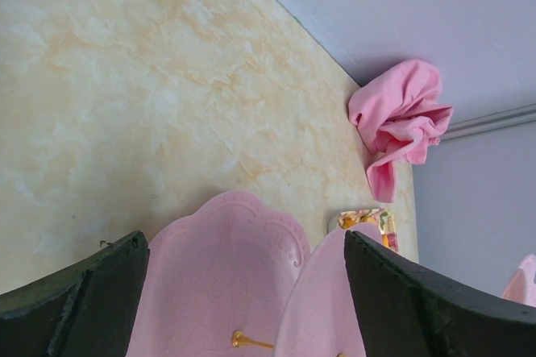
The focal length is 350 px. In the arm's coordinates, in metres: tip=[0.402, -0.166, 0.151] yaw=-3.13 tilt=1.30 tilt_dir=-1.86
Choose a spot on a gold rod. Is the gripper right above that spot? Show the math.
Gold rod: at (240, 340)
Going straight down, the gripper lands at: (104, 261)
Offset right in the image ≈ 0.132 m
Offset up in the image ≈ -0.061 m
Image right, in the arm's axes = (cos(yaw), sin(yaw)) = (cos(-3.13), sin(-3.13)) = (-1.000, -0.012)
Image up, in the arm's axes = (-sin(yaw), cos(yaw)) = (0.012, -1.000)
Move = offset right × image right + offset up × image up = 0.132 × (-1.000, -0.012) + (-0.061) × (0.012, -1.000) = (-0.133, 0.059) m
Goal = tip + move = (0.402, -0.166) + (-0.133, 0.059) = (0.269, -0.107) m
Length of the move = √((-0.133)² + 0.059²) = 0.145 m
Lined up (within 0.02 m)? 0.145 ≥ 0.02, so no
